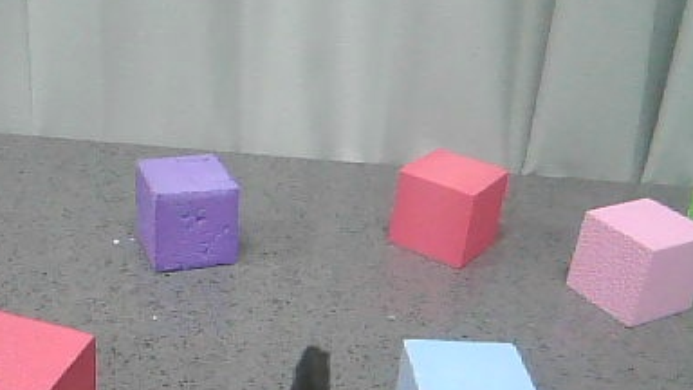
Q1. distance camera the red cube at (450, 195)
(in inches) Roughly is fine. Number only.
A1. 25

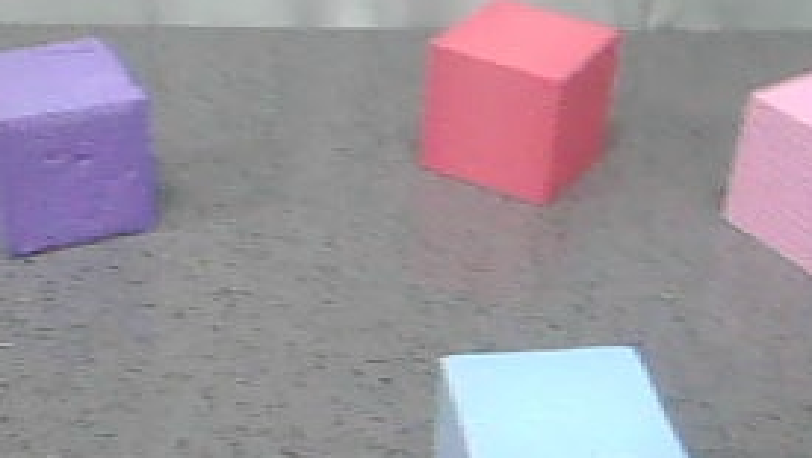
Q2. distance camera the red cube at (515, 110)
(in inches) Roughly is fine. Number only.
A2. 24

